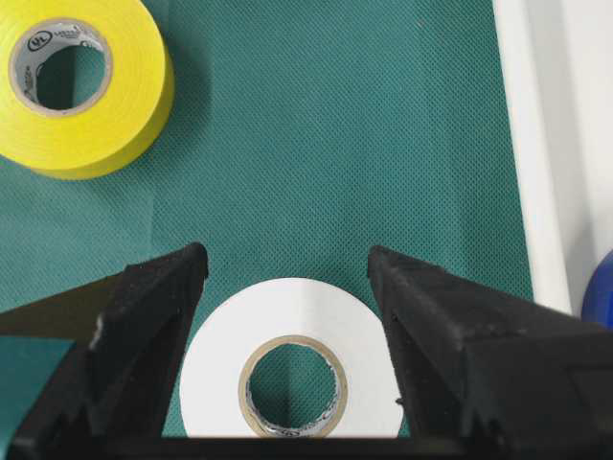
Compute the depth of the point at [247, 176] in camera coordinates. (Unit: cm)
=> approx. 24 cm
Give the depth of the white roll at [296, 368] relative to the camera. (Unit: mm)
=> approx. 229 mm
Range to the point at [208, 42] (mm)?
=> approx. 245 mm
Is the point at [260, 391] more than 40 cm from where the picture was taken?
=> no
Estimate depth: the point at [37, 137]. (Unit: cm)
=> approx. 22 cm
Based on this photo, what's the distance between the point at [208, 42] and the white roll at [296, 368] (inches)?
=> approx. 5 in
